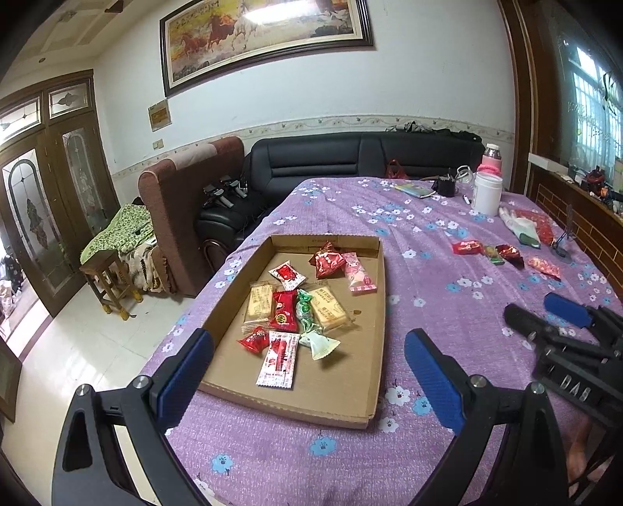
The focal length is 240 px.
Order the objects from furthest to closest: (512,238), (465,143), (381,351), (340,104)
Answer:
(340,104) > (465,143) > (512,238) > (381,351)

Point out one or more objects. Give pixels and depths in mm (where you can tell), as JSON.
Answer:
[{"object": "cardboard tray", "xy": [380, 311]}, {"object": "pink bottle", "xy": [491, 158], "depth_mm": 513}, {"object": "white jar", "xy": [487, 193], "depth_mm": 484}, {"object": "black sofa", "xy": [331, 160], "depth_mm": 1543}]

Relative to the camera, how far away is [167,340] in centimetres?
28.9

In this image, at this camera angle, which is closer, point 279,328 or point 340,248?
point 279,328

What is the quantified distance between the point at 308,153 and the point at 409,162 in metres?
0.696

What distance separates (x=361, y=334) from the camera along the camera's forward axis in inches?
11.09

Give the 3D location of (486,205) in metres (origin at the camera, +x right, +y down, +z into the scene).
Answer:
(0.472, -0.151, 0.499)

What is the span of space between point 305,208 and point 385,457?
571mm

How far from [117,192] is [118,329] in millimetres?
2185

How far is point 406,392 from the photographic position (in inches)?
8.27

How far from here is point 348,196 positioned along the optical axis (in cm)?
68.2

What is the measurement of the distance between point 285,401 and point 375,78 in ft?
6.359

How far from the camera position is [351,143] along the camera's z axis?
1.481 meters

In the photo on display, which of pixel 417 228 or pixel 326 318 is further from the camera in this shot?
pixel 417 228

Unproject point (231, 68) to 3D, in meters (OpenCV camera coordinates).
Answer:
(-0.655, -1.610, 1.430)

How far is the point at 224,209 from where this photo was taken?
4.469 ft

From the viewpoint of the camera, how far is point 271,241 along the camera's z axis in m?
0.446

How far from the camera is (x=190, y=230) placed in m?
1.348
